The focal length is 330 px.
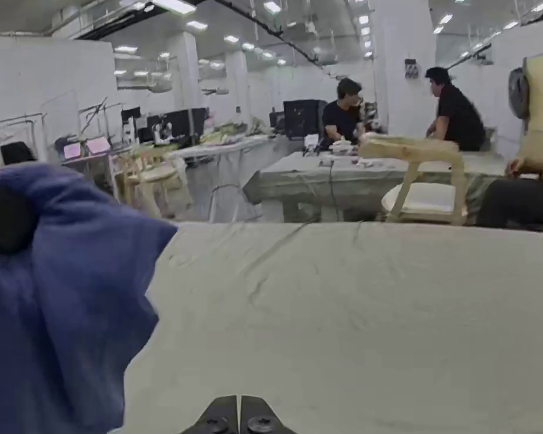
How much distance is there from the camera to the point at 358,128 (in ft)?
10.372

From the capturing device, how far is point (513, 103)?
2.493 meters

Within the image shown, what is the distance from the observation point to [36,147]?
3701 millimetres

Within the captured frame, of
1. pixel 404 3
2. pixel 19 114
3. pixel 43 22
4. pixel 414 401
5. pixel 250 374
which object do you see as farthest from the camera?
pixel 43 22

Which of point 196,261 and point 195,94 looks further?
point 195,94

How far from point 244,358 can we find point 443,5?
8.106m

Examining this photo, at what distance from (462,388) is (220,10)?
8.468m

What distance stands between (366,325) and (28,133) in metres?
4.745

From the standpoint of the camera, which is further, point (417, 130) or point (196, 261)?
point (417, 130)

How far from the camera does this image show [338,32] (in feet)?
22.649

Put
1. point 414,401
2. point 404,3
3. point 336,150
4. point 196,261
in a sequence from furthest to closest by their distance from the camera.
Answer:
point 404,3, point 336,150, point 196,261, point 414,401

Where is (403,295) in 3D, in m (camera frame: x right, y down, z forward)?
(0.261, 0.148, 0.611)

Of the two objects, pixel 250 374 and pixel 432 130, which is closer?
pixel 250 374

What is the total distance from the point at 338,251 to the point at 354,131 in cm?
255.6

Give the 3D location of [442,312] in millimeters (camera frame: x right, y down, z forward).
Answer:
(315, 165, 541)

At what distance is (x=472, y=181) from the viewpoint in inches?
64.88

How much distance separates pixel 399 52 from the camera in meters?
5.571

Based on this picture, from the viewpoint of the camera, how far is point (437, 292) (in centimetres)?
60.9

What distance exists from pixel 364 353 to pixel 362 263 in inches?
12.52

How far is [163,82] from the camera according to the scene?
289.85 inches

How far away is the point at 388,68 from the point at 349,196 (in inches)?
196.90

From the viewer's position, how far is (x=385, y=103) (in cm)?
603.9

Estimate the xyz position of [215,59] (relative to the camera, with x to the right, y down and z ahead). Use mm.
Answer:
(-1299, -3884, 7566)
